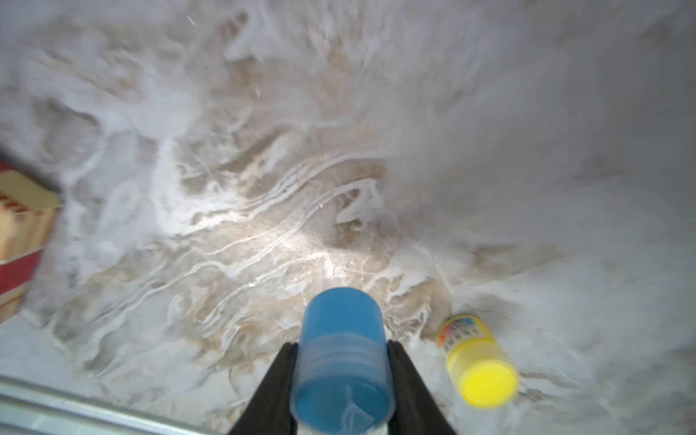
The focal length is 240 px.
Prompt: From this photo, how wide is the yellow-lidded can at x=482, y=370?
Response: 0.032 m.

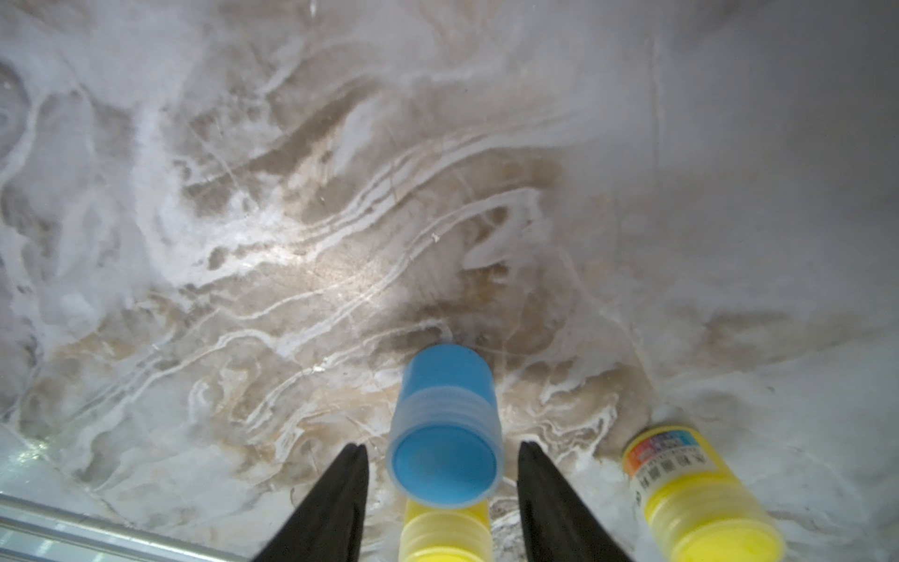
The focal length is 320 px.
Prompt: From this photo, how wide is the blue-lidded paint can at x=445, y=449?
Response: 0.031 m.

